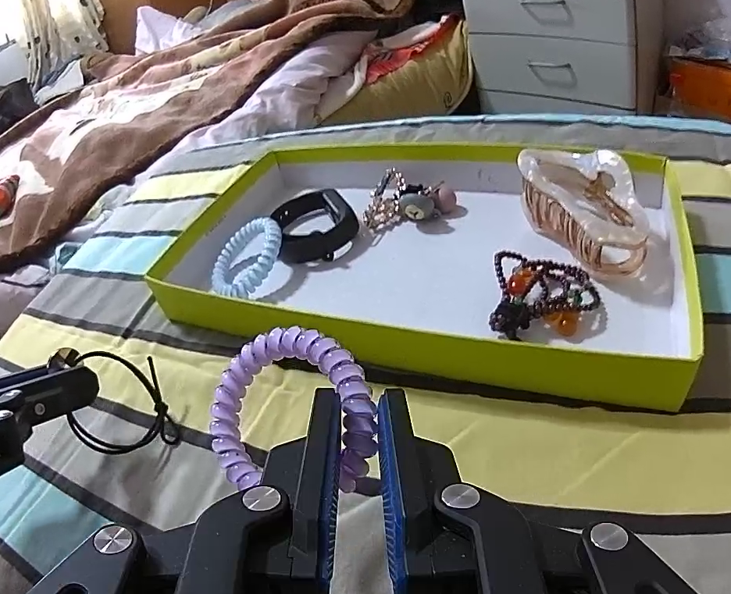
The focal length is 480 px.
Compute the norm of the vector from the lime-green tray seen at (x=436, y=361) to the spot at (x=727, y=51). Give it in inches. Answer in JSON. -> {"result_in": 48.9}
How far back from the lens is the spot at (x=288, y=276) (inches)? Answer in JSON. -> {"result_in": 10.9}
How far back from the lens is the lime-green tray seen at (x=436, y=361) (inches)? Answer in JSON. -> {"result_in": 7.6}
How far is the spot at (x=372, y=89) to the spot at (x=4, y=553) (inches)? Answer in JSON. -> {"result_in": 36.3}
